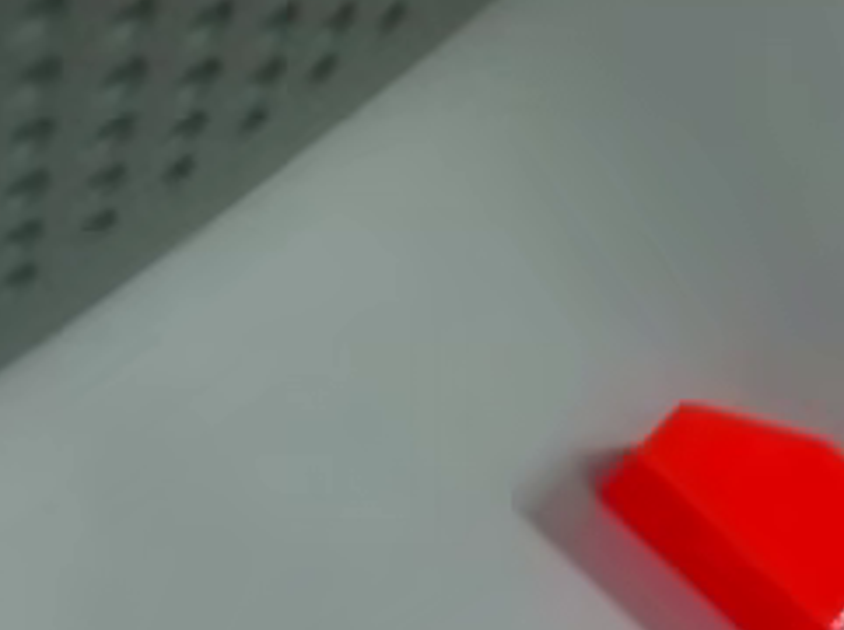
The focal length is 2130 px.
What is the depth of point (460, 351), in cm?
26.3
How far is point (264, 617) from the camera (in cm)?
24.9
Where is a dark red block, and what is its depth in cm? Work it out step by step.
Pixel: (782, 526)
Edges: (696, 585), (826, 443)
Apparent span = sqrt((826 - 696)^2 + (585 - 443)^2) = 193 px
Actual span: about 2.2 cm
Distance from the camera = focal length * actual span / apparent span = 2130 * 2.2 / 193 = 24.3 cm
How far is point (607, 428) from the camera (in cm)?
26.4
